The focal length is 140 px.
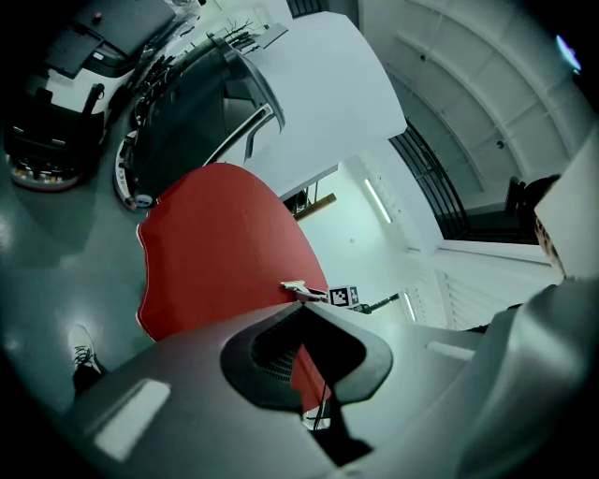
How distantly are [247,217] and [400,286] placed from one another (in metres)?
5.123

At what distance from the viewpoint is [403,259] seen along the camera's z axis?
12.451ft

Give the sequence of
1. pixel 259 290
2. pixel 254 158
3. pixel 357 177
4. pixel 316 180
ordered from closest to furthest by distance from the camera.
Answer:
pixel 259 290, pixel 254 158, pixel 316 180, pixel 357 177

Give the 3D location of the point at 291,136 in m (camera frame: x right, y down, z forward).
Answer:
(-0.081, -0.811, 0.992)

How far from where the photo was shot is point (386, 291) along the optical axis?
13.196 feet

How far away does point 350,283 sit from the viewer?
4222 mm

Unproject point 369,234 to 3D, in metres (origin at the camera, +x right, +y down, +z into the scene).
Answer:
(1.994, -0.075, 3.939)

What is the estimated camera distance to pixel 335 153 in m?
1.090

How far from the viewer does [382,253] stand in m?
3.927

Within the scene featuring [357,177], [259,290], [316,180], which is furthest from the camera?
[357,177]

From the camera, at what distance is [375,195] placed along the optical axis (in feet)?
11.115

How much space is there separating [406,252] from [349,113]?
13.705 ft

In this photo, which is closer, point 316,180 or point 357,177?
point 316,180

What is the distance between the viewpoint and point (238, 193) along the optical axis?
1.484 ft

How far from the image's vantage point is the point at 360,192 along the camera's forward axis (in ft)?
12.467

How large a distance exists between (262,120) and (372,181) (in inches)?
149.68

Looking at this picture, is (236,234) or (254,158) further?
(254,158)

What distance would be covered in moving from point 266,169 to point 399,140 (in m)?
3.240

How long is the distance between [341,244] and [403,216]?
6.209 ft

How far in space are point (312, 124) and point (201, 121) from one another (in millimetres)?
818

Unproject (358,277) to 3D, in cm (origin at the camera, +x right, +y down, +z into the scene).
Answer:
(178.9, 127.0, 415.0)

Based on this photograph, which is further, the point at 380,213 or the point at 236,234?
the point at 380,213

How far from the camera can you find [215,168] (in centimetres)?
37.6
